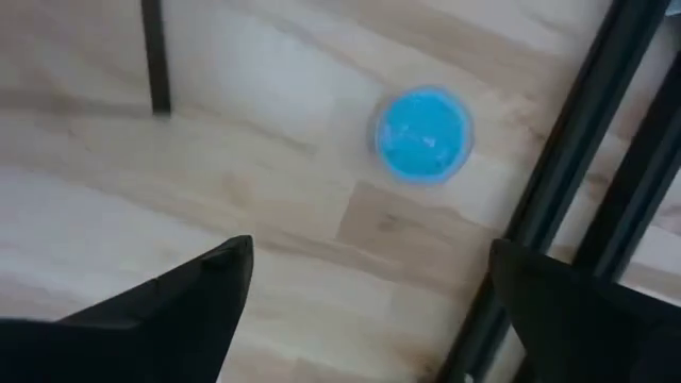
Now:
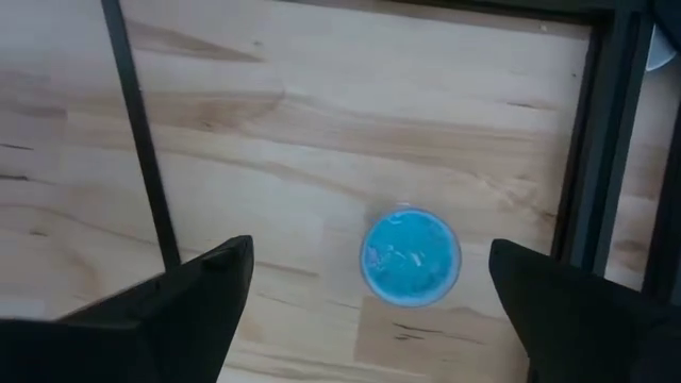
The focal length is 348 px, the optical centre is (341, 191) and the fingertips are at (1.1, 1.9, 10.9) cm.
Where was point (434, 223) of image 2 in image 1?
[452, 112]
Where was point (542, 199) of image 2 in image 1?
[539, 121]
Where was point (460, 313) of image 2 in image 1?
[443, 212]
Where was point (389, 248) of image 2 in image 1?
[404, 128]
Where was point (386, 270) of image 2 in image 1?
[396, 149]
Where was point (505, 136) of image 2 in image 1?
[525, 53]
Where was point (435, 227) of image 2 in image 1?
[453, 115]
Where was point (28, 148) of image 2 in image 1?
out of view
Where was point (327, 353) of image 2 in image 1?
[310, 229]
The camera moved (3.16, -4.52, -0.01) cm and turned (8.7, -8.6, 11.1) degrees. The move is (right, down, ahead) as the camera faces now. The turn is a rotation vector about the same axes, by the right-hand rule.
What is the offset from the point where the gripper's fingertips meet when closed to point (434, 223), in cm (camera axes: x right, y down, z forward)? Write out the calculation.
Match in image 1: (452, 112)
Lens distortion: small
Without the rotation = (452, 112) rotated by (-8.7, 8.6, -11.1) degrees = (495, 138)
Parallax in y = 138 − 223 = -85 px
Pixels from centre = 138 − 191 = -53 px
Depth = (focal length × move down − pixels from centre × move ahead) ÷ parallax = (348 × (-4.52) − (-53) × (-0.01)) ÷ (-85) = (-1572.96 − 0.53) ÷ (-85) = -1573.49 ÷ (-85) = 18.5 cm
Right of the camera = (x − centre x) × depth ÷ focal length = (434 − 341) × 18.5 ÷ 348 = 4.9 cm
Down from the camera = (y − centre y) × depth ÷ focal length = (223 − 191) × 18.5 ÷ 348 = 1.7 cm
From the fingertips = (right, down, depth) − fingertips = (4.9, 1.7, 18.5) − (1.1, 1.9, 10.9) = (3.8, -0.2, 7.6) cm
Between the fingers? no
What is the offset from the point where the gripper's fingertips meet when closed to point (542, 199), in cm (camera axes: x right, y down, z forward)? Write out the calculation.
Match in image 1: (539, 121)
Lens distortion: small
Without the rotation = (539, 121) rotated by (-8.7, 8.6, -11.1) degrees = (594, 126)
Parallax in y = 126 − 199 = -73 px
Pixels from centre = 126 − 191 = -65 px
Depth = (focal length × move down − pixels from centre × move ahead) ÷ parallax = (348 × (-4.52) − (-65) × (-0.01)) ÷ (-73) = (-1572.96 − 0.65) ÷ (-73) = -1573.61 ÷ (-73) = 21.6 cm
Right of the camera = (x − centre x) × depth ÷ focal length = (542 − 341) × 21.6 ÷ 348 = 12.5 cm
Down from the camera = (y − centre y) × depth ÷ focal length = (199 − 191) × 21.6 ÷ 348 = 0.5 cm
From the fingertips = (right, down, depth) − fingertips = (12.5, 0.5, 21.6) − (1.1, 1.9, 10.9) = (11.4, -1.4, 10.7) cm
Between the fingers? no
